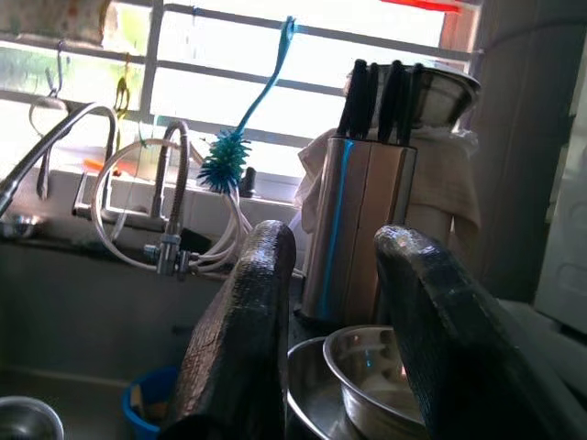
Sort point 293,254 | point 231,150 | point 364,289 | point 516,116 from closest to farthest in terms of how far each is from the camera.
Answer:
point 293,254 → point 364,289 → point 231,150 → point 516,116

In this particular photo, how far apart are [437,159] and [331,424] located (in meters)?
0.404

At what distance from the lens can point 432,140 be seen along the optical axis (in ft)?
1.738

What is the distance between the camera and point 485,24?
0.663 metres

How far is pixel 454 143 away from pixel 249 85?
0.393 meters

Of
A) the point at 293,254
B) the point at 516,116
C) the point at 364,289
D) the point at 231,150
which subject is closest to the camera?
the point at 293,254

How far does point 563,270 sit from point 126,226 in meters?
0.681

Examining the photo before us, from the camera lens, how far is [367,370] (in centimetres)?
29.7

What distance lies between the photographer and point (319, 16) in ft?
2.289

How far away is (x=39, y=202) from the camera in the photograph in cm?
68.4

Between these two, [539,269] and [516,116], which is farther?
[516,116]

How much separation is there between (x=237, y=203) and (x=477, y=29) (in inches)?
22.15

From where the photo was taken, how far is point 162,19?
2.214ft

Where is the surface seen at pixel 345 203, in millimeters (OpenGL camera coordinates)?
(63, 11, -431)

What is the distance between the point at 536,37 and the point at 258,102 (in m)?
0.511

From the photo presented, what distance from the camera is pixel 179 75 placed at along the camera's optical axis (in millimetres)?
690

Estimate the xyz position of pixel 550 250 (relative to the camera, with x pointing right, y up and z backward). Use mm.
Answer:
(372, -57, -507)

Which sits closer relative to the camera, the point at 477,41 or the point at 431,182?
the point at 431,182

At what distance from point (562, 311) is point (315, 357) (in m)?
0.375

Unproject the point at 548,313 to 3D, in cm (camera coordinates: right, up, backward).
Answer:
(35.5, -14.1, -48.8)

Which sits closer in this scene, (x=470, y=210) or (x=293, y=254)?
(x=293, y=254)

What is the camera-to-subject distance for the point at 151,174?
66.1cm

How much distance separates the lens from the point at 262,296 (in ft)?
0.210
